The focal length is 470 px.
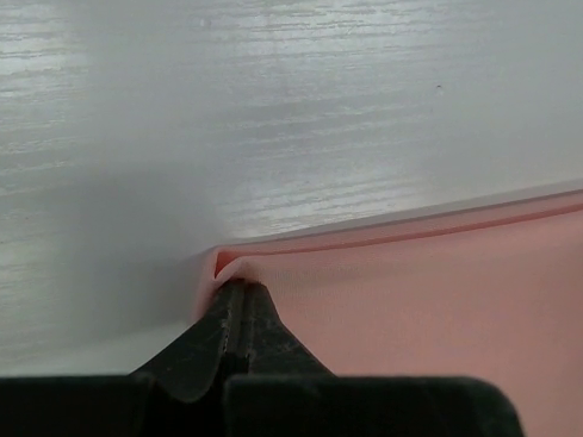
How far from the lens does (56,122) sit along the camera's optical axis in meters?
0.116

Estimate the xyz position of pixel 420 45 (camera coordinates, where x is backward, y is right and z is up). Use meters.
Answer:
(-0.139, 0.037, 0.050)

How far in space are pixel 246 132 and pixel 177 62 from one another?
26 millimetres

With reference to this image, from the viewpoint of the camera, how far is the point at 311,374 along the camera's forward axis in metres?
0.076

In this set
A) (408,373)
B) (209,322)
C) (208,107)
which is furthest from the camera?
(408,373)

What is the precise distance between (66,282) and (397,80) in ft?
0.374

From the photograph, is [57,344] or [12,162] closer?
[12,162]

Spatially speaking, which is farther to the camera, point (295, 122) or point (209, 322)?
point (295, 122)

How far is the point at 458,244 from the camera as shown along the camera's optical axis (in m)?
0.170

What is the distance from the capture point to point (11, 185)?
11.8cm

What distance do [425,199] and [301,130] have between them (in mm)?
51

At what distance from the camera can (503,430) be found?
0.032m

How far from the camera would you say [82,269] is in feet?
0.433

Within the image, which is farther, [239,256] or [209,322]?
[239,256]

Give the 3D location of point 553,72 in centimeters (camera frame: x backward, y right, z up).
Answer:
(-15.6, 8.4, 4.7)

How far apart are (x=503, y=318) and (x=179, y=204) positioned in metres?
0.142

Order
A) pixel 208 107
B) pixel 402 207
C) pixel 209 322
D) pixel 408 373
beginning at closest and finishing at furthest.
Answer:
1. pixel 209 322
2. pixel 208 107
3. pixel 402 207
4. pixel 408 373

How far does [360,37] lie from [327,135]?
2.8 cm

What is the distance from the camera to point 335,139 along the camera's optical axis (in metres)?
0.142

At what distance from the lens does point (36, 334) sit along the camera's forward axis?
135 mm

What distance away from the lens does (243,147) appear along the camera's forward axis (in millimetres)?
134

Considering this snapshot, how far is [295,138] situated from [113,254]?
0.063 m

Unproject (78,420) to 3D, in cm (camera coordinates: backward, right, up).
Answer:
(-3.1, -1.5, -1.4)
